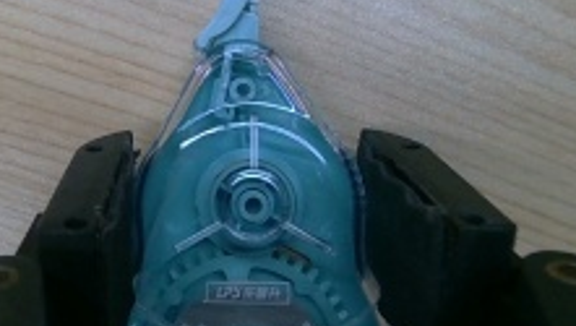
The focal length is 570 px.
- Locate a correction-tape dispenser and estimate the distance from the camera (meters).
- [246, 264], 0.080 metres
- I'm wondering how far pixel [144, 29] is from pixel [512, 100]. Tell me briefly.
- Around 0.073 metres, point to point.
- Give an estimate of the distance between pixel [209, 45] and pixel [178, 324]. Tell me briefly.
- About 0.041 metres, straight-line.
